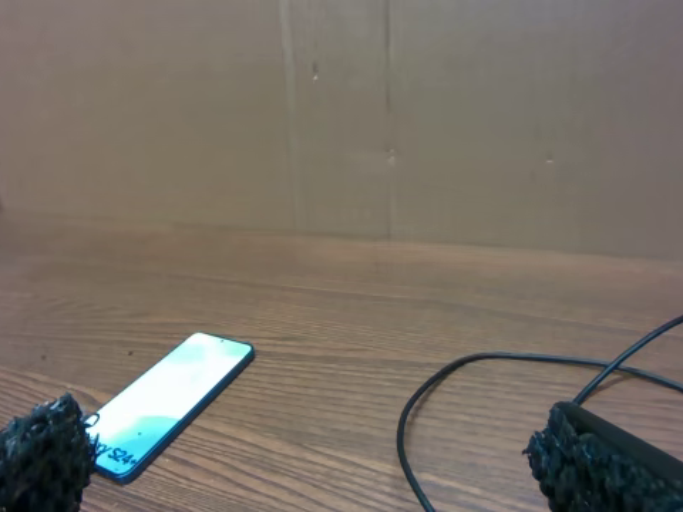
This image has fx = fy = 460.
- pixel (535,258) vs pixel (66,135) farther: pixel (66,135)
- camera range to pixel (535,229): 23 inches
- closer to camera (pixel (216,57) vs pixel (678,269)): pixel (678,269)
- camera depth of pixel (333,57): 23 inches
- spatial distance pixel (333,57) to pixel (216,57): 7 inches
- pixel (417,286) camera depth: 21 inches
